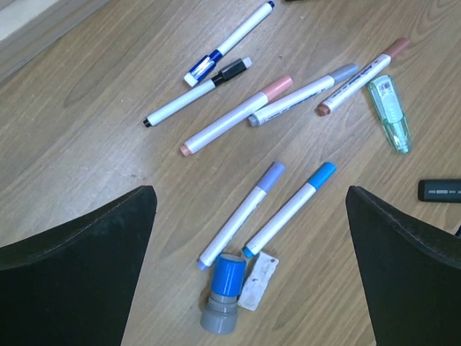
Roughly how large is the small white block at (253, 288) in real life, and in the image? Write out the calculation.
Physical size ≈ 5.5 cm
Opposite edges: (244, 308), (269, 255)
Size in pixels = √((269 − 244)² + (308 − 255)²) = 59 px
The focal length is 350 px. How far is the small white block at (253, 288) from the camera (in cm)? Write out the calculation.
Depth = focal length × physical size ÷ size in pixels = 350 × 5.5 ÷ 59 = 32.6 cm
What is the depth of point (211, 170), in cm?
32.6
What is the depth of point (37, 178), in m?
0.29
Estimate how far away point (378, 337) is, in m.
0.11
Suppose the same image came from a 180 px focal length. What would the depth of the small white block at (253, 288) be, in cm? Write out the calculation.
Depth = focal length × physical size ÷ size in pixels = 180 × 5.5 ÷ 59 = 16.8 cm
